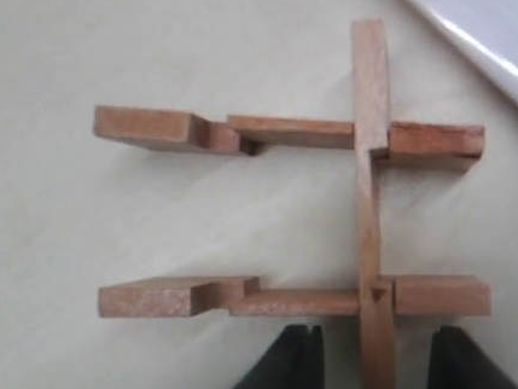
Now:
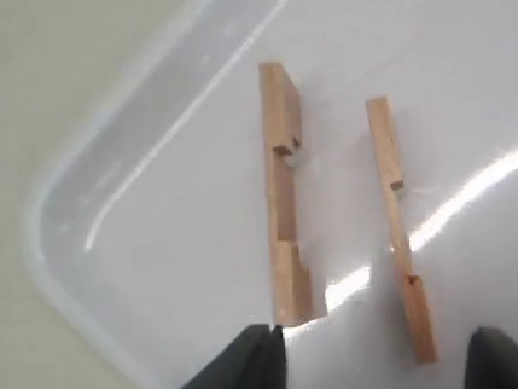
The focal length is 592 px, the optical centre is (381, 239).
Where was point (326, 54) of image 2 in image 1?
out of view
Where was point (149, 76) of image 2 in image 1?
out of view
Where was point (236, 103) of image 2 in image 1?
out of view
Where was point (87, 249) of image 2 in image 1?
out of view
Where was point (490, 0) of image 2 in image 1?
out of view
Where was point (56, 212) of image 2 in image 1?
out of view
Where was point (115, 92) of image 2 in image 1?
out of view
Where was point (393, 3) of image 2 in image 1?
out of view
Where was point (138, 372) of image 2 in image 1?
out of view
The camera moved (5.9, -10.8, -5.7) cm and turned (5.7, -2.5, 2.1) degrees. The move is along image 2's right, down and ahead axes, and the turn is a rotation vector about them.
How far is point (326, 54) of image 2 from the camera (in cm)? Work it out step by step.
Match in image 1: out of view, so can't triangulate
Depth by eye: about 20.1 cm
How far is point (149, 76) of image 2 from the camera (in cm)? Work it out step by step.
Match in image 1: out of view, so can't triangulate
Depth by eye: about 20.6 cm
